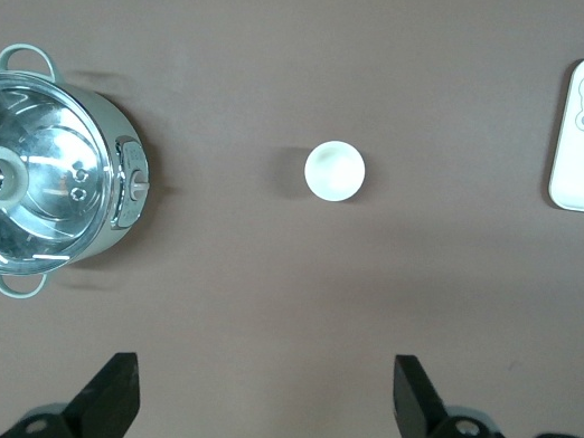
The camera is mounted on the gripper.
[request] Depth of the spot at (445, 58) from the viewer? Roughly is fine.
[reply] Somewhere near 62 cm.
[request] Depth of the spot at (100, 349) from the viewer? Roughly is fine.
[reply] Somewhere near 68 cm.
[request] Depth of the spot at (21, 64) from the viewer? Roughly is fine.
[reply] Somewhere near 62 cm.
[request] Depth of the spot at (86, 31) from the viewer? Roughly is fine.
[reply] Somewhere near 62 cm.
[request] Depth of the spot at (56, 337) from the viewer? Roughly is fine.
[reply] Somewhere near 68 cm.
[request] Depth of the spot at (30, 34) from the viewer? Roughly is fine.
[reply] Somewhere near 62 cm.
